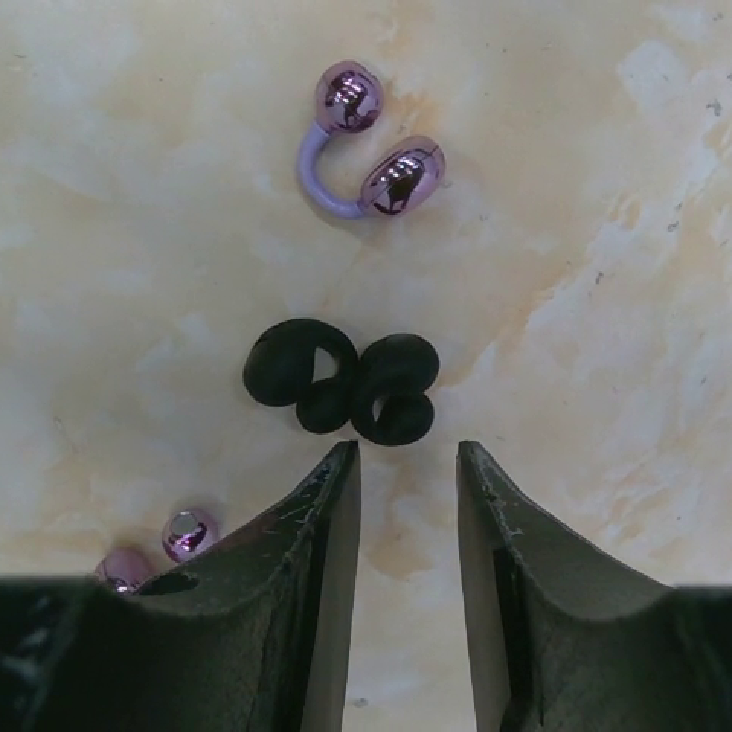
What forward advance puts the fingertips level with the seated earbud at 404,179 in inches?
The seated earbud at 404,179 is 1.1 inches ahead.
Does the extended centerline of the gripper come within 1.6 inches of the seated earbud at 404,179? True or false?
False.
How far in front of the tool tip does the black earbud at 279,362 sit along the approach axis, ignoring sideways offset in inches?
I'd say 0.4 inches.
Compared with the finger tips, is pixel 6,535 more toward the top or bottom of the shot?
Pixel 6,535 is closer to the bottom edge than the finger tips.
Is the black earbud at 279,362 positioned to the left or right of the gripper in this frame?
Should be left.
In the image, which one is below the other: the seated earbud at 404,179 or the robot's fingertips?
In the image, the robot's fingertips are below the seated earbud at 404,179.
